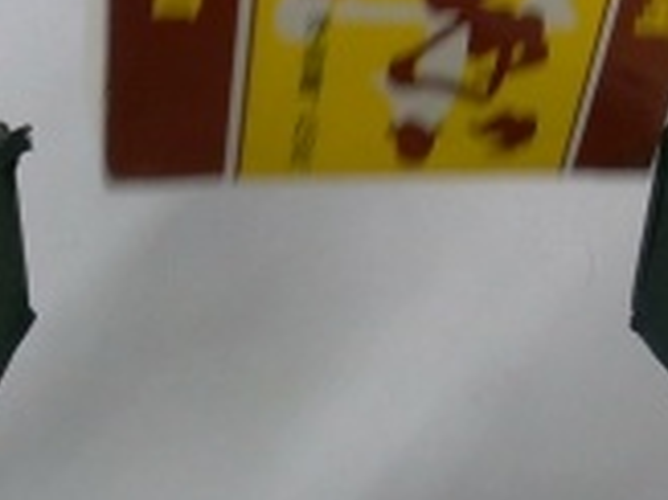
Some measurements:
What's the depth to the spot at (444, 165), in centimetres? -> Approx. 11.2 centimetres
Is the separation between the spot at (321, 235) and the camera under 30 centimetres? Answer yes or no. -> Yes
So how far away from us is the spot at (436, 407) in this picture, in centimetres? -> Approx. 16.6 centimetres
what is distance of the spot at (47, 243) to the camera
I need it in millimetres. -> Approx. 185 millimetres
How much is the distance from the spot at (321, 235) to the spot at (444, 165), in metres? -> Approx. 0.076 metres
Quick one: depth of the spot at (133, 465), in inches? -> Approx. 6.3 inches
